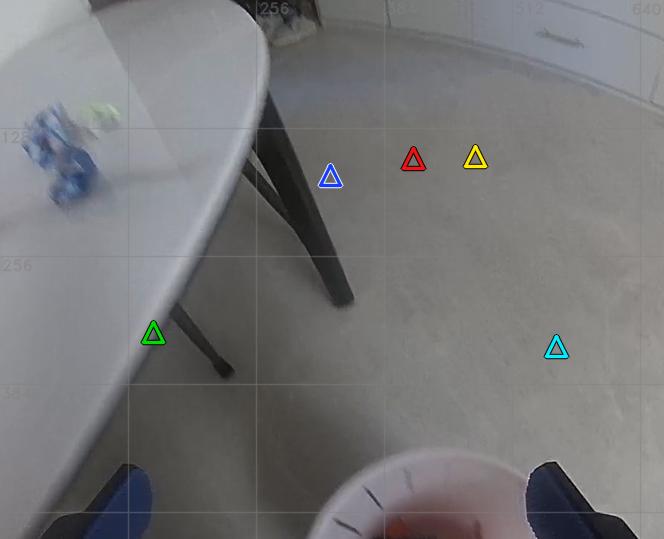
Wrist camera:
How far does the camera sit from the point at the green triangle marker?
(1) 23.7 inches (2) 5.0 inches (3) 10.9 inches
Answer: 3
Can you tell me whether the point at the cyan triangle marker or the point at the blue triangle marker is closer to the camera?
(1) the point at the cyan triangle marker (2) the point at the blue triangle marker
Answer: 1
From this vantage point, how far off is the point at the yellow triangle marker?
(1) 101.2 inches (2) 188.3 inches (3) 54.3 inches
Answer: 3
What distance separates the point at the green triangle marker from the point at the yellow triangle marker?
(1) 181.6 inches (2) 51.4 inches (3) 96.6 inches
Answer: 2
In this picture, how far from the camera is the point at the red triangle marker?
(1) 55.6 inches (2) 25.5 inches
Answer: 1
